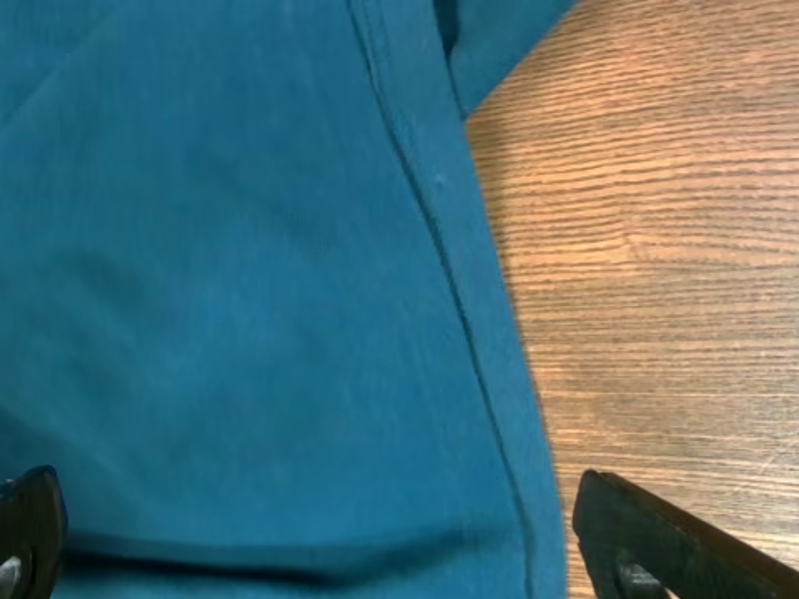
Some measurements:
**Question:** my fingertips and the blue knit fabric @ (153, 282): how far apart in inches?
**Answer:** 6.6 inches.

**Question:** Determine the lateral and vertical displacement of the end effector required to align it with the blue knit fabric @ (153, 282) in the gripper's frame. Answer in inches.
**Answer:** 3.1 inches left / 0.8 inches down.

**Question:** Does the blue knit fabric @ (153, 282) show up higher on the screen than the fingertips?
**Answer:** Yes.

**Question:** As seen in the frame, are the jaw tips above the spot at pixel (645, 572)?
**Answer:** Yes.

